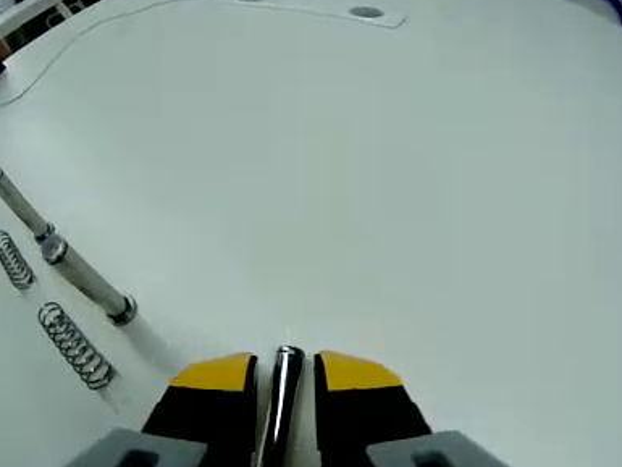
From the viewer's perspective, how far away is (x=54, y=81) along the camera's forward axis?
305 mm

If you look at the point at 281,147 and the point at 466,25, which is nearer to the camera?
the point at 281,147

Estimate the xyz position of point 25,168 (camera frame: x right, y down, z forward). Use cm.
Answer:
(-24.3, -4.8, 21.1)

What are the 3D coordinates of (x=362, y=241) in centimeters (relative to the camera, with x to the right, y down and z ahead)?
(2.5, 0.4, 16.3)

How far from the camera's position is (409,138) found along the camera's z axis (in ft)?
0.668

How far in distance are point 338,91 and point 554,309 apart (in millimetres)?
203

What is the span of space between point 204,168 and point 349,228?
0.312 ft

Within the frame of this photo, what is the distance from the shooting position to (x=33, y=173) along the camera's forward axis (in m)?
0.206

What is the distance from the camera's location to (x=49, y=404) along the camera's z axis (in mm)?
113

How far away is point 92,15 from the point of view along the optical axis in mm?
480

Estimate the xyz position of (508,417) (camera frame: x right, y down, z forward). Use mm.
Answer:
(83, 79, 110)

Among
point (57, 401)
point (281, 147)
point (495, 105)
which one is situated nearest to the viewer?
point (57, 401)

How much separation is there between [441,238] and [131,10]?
60.6 cm

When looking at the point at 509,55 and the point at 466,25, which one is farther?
the point at 466,25

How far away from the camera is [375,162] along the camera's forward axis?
193mm

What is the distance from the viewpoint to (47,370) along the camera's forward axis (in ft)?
0.404

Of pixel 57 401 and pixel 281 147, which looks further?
pixel 281 147

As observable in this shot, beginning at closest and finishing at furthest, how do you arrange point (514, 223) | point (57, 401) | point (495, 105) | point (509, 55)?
1. point (57, 401)
2. point (514, 223)
3. point (495, 105)
4. point (509, 55)

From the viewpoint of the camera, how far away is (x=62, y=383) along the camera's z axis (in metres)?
0.121

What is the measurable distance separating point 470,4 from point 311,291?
481 mm

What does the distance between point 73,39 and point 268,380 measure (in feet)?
1.964

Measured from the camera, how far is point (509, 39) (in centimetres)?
30.3

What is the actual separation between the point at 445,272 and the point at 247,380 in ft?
0.336
